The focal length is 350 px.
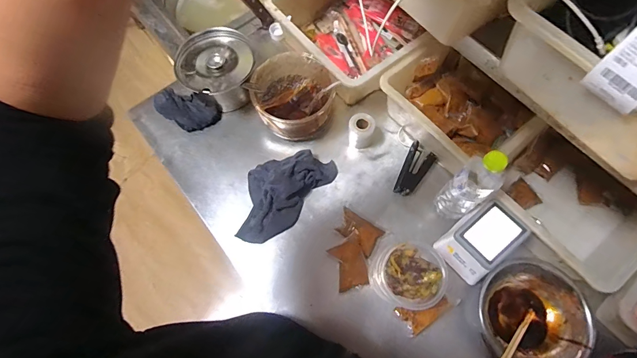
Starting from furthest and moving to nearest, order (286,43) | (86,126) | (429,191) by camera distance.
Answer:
(286,43)
(429,191)
(86,126)

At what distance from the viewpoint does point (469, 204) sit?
2.312 ft

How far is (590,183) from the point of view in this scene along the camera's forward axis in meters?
0.710

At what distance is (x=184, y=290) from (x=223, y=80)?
1.091m

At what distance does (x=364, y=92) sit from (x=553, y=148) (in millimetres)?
421

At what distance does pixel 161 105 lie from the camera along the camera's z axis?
79.3 cm

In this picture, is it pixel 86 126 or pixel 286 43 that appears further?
pixel 286 43

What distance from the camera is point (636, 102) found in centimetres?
35.2

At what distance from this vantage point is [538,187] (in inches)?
30.04

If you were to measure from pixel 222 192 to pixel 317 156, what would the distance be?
0.218m

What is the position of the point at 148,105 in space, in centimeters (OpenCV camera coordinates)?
(-39.5, -17.2, 82.4)

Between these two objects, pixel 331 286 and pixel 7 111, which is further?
pixel 331 286

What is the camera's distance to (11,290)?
0.195 metres

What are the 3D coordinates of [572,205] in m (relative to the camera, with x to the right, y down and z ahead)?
(0.528, 0.055, 0.737)

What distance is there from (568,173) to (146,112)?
0.951m

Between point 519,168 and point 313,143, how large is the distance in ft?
1.445

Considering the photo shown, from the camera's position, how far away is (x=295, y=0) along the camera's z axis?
2.849ft

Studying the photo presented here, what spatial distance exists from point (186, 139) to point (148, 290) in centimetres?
100.4

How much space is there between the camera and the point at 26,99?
0.705 feet

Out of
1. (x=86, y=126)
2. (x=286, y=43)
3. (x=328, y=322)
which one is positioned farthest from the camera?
(x=286, y=43)

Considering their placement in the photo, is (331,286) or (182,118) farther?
(182,118)

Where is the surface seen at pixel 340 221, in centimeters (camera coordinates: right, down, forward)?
(4.4, 8.5, 70.1)

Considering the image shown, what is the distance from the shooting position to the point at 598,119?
411 mm
